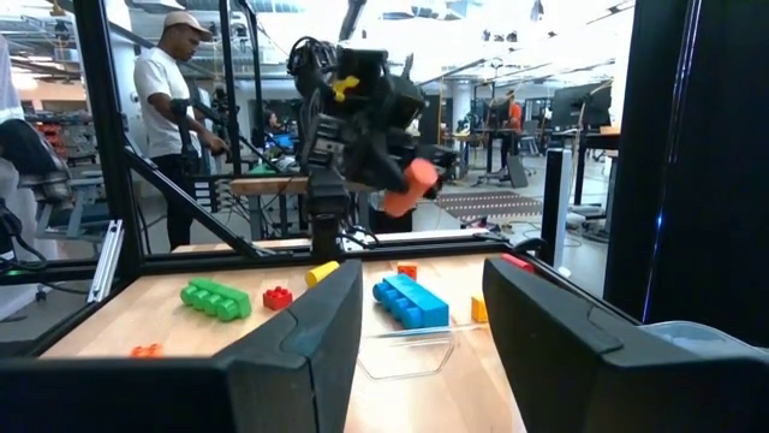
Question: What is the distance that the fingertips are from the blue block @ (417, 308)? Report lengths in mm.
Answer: 416 millimetres.

